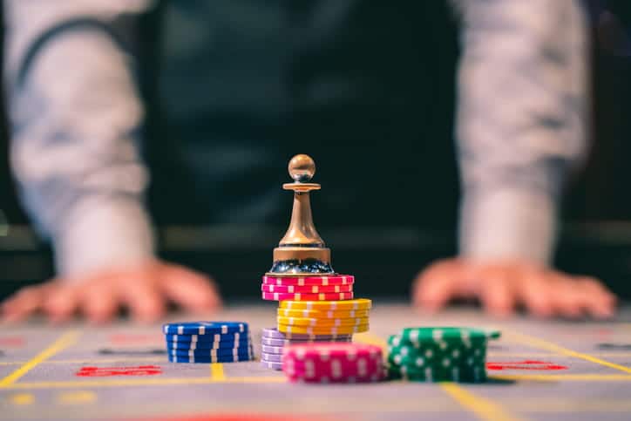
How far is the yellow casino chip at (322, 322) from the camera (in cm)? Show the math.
Edge pixels: (277, 320), (369, 322)
Physical size ~ 3.9 cm
Size in the image = sqrt((369 - 277)**2 + (322 - 320)**2) = 92 px
Focal length ~ 1520 px
Depth = focal length * physical size / size in the image = 1520 * 3.9 / 92 = 64.4 cm
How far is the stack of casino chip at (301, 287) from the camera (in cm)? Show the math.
Edge pixels: (261, 287), (353, 287)
Physical size ~ 4.1 cm
Size in the image = 353 - 261 = 92 px
Depth = focal length * physical size / size in the image = 1520 * 4.1 / 92 = 67.7 cm
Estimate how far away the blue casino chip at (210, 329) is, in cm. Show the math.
Edge pixels: (162, 329), (248, 327)
Physical size ~ 3.8 cm
Size in the image = sqrt((248 - 162)**2 + (329 - 327)**2) = 86 px
Depth = focal length * physical size / size in the image = 1520 * 3.8 / 86 = 67.2 cm
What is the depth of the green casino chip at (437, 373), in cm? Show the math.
Edge pixels: (387, 374), (486, 374)
Physical size ~ 4.0 cm
Size in the image = 486 - 387 = 99 px
Depth = focal length * physical size / size in the image = 1520 * 4.0 / 99 = 61.4 cm
